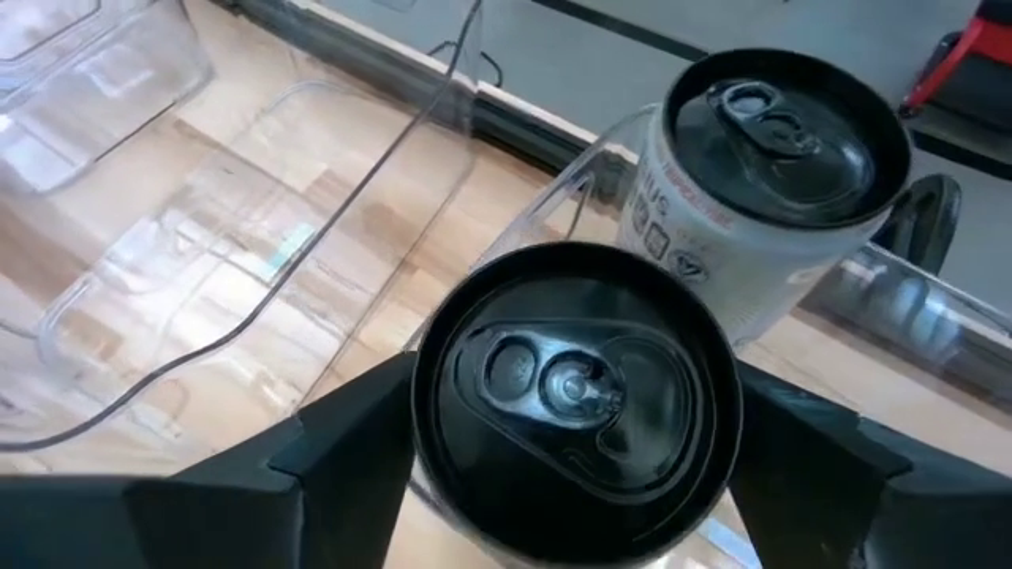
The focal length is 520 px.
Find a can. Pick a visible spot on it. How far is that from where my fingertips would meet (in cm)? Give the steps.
Where the fingertips would meet: at (566, 375), depth ~ 10.9 cm
Can: at (775, 166), depth ~ 11.2 cm
Forward = object depth - fingertip depth = 11.2 - 10.9 = 0.3 cm
Right of the fingertips ~ 4.6 cm
Down from the fingertips ~ -4.5 cm
Total distance = sqrt(forward**2 + right**2 + down**2) = sqrt(0.3**2 + 4.6**2 + (-4.5)**2) = 6.4 cm
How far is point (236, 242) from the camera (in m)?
0.289
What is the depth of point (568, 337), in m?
0.090
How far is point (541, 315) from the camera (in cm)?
9.2
